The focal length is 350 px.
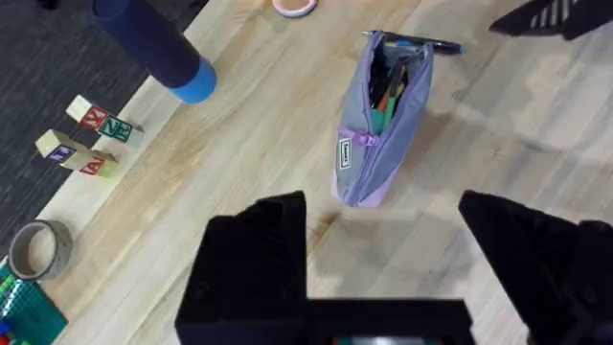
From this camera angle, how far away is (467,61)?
498 millimetres

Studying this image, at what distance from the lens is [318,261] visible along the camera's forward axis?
0.480 meters

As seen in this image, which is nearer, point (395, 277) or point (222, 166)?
point (395, 277)

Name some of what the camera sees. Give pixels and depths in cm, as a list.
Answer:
- blue cylinder (153, 48): 44.5 cm

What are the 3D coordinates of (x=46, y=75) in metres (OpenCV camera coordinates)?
(-1.300, -0.509, 1.761)

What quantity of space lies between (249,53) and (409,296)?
440 millimetres

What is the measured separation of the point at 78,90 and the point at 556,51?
75.16 inches

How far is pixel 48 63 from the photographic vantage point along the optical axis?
69.67 inches

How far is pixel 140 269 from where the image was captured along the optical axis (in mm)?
531

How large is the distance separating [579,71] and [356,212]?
0.351m

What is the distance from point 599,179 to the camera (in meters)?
0.434

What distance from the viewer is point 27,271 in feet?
1.829

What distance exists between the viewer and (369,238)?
1.554ft

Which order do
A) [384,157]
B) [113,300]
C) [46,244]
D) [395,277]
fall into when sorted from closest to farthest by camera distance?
1. [384,157]
2. [395,277]
3. [113,300]
4. [46,244]

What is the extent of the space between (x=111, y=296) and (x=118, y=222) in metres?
0.112

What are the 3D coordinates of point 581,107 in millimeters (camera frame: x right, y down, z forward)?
(363, -89, 455)

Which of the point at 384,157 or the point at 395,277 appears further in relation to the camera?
the point at 395,277

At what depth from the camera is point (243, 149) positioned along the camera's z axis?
538mm
